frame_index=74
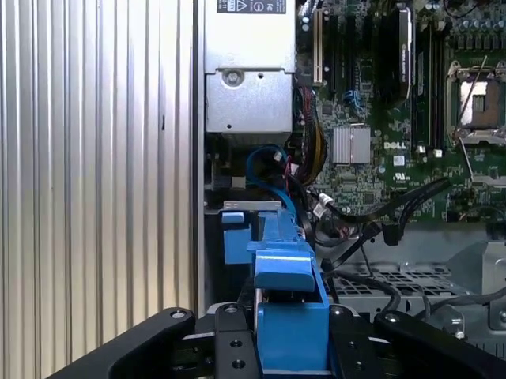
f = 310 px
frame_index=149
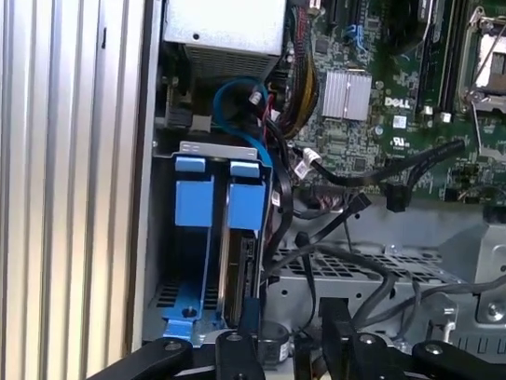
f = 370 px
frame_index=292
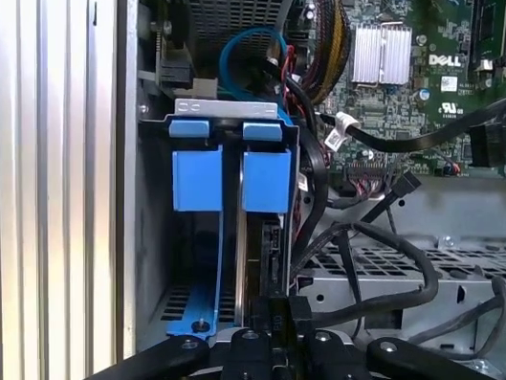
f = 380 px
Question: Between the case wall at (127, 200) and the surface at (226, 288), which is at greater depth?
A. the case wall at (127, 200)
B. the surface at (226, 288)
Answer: B.

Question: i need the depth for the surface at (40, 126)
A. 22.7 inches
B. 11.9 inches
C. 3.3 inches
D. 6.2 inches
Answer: B.

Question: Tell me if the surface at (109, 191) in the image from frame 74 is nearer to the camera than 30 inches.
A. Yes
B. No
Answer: A.

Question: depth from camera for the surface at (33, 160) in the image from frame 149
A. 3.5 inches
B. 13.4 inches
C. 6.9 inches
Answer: B.

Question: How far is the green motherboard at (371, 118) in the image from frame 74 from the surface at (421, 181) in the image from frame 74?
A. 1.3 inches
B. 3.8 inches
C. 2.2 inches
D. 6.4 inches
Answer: B.

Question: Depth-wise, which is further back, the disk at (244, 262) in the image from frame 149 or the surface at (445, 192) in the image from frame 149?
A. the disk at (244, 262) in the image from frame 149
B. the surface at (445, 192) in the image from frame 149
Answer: B.

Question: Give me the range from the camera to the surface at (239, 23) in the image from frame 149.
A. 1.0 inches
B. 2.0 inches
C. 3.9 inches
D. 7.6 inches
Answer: D.

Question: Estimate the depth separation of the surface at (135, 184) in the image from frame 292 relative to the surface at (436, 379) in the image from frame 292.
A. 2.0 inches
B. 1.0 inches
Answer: A.

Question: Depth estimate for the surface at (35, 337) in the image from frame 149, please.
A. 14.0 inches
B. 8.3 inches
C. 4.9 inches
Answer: A.

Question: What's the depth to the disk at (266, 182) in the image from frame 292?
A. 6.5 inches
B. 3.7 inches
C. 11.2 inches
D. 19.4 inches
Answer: A.

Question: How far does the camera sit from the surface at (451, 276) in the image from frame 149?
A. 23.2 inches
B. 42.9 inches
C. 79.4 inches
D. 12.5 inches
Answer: D.

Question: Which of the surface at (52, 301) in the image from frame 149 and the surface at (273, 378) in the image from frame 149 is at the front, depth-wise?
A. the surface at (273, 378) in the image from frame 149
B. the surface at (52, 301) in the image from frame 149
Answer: A.

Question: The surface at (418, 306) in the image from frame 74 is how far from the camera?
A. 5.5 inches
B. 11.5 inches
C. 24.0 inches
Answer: B.

